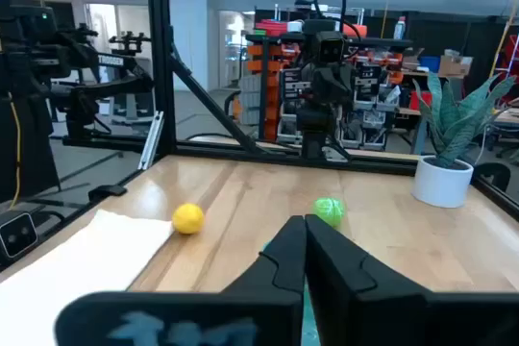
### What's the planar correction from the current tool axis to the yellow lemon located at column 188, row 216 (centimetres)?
Left by 12.0 centimetres, down by 14.0 centimetres.

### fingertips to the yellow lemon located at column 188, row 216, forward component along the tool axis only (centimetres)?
26.4 centimetres.

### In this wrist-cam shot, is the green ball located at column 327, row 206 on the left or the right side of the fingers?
Right.

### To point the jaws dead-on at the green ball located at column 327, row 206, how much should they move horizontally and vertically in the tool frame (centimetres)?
Right by 6.6 centimetres, down by 14.2 centimetres.

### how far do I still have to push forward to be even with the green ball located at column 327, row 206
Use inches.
11.8 inches.

